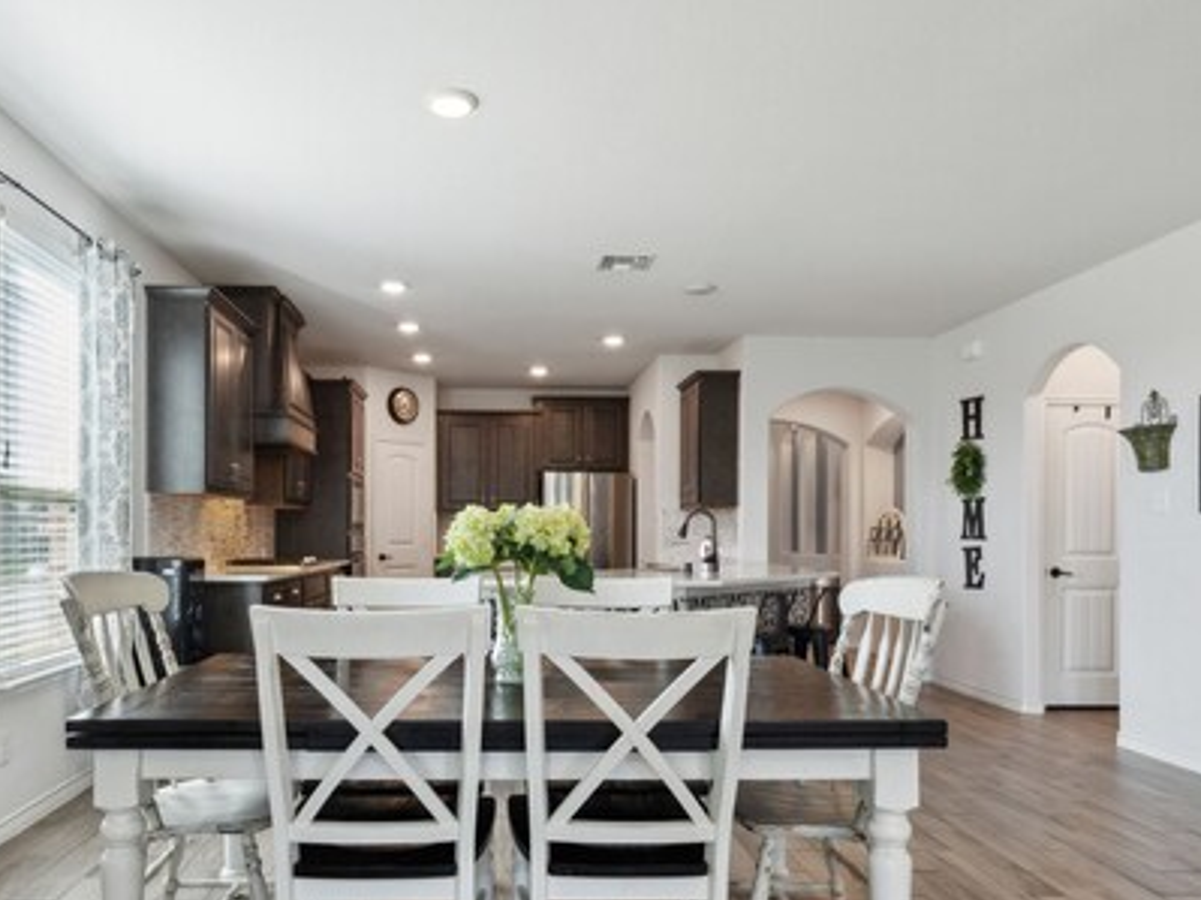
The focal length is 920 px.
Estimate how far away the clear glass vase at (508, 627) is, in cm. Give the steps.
Edges: (508, 583), (508, 685)
Physical span ~ 26.8 cm
Span in pixels = 685 - 583 = 102 px
Depth = focal length * physical span / span in pixels = 920 * 26.8 / 102 = 241.7 cm
